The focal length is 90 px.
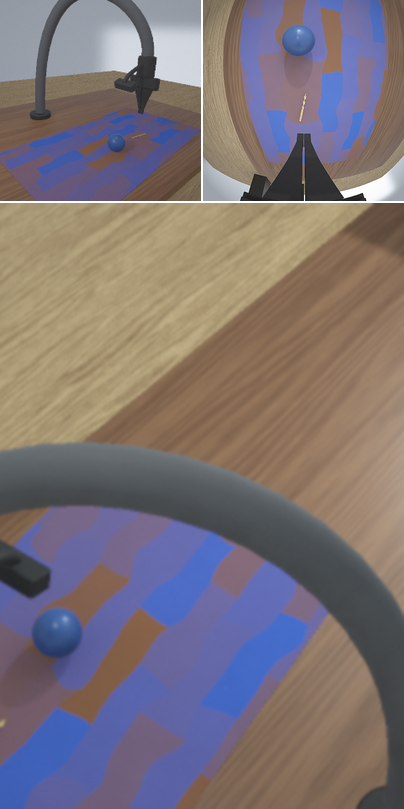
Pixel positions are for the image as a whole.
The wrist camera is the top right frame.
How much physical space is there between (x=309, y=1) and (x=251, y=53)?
173mm

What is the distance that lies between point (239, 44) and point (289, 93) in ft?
0.574

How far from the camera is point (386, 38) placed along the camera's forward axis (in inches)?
5.55

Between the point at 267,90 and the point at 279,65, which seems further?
the point at 267,90

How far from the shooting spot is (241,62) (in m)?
0.176

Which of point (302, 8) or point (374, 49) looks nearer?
point (302, 8)

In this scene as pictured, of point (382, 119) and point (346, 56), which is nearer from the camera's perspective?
point (346, 56)

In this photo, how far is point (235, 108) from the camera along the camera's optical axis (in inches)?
8.72

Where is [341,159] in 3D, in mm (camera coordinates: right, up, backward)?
(147, -232, -301)

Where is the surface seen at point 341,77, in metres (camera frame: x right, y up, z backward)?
(0.083, 0.050, -0.189)

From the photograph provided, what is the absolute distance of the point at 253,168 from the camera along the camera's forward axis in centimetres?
157.3

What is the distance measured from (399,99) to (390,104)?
0.176 ft

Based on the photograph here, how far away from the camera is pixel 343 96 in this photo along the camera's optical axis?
20.5 cm

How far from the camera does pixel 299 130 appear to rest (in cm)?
24.2

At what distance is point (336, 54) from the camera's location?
0.560ft

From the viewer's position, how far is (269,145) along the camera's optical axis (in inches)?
10.56

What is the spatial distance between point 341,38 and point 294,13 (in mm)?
113
